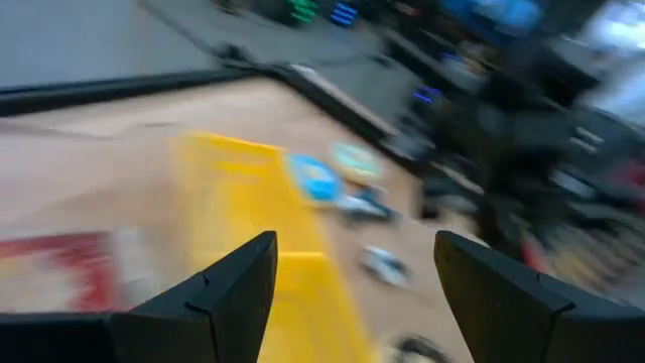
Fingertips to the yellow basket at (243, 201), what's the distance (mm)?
276 millimeters
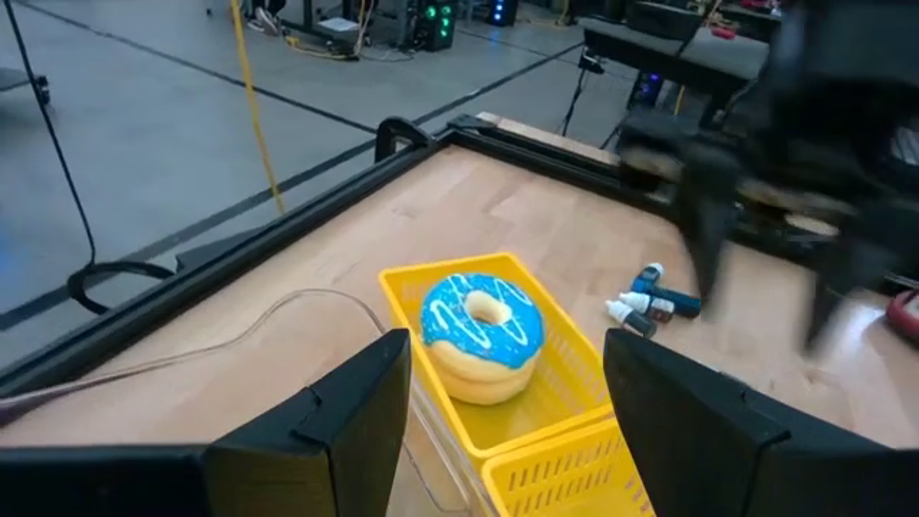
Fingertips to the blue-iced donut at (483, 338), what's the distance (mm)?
177 millimeters
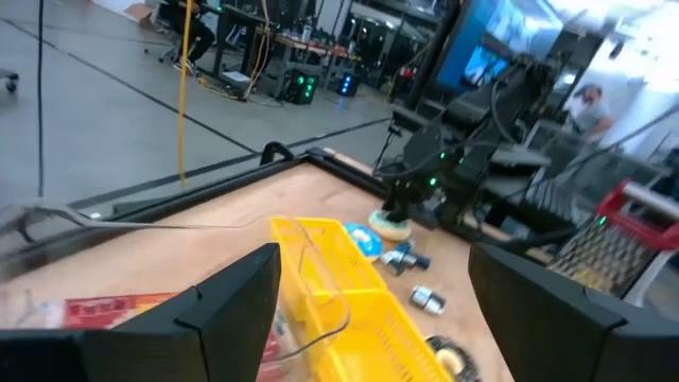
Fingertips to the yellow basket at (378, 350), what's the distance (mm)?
330 millimeters
